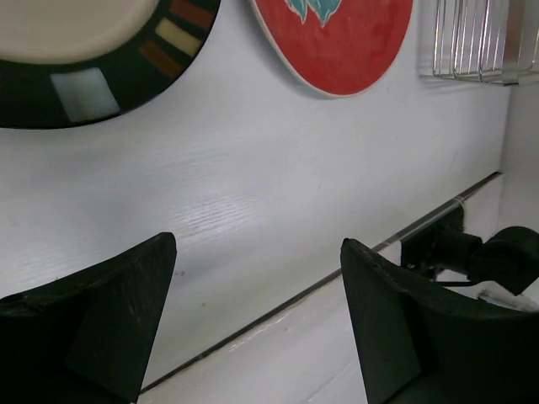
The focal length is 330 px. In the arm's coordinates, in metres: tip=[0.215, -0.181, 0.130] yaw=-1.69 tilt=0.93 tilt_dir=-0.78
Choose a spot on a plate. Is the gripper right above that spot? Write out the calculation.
Plate: at (88, 61)
Spot straight below the gripper: (159, 203)
Gap right in the image ≈ -0.042 m
Gap up in the image ≈ 0.088 m
Image right, in the arm's axes = (cos(yaw), sin(yaw)) = (cos(-1.69), sin(-1.69)) = (-0.119, -0.993)
Image up, in the arm's axes = (-sin(yaw), cos(yaw)) = (0.993, -0.119)
Move = gap right * image right + gap up * image up = -0.042 * (-0.119, -0.993) + 0.088 * (0.993, -0.119) = (0.092, 0.031) m
Goal = tip + move = (0.215, -0.181) + (0.092, 0.031) = (0.307, -0.150) m
Distance to move = sqrt(0.092^2 + 0.031^2) = 0.097 m
Lined up (within 0.02 m)? 0.097 >= 0.02, so no
